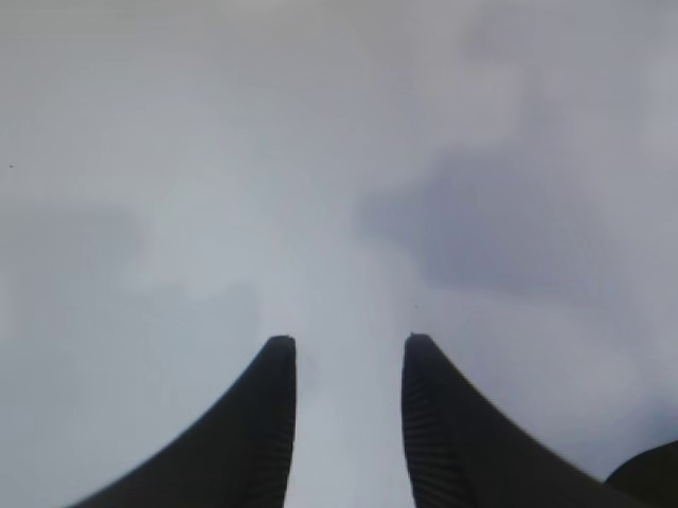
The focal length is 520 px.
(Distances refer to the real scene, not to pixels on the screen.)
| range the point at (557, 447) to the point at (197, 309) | 17.9 centimetres |
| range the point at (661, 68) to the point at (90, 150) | 29.3 centimetres |
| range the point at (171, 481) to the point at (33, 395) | 24.4 centimetres |
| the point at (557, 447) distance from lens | 23.2 centimetres |
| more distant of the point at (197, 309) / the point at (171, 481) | the point at (197, 309) |
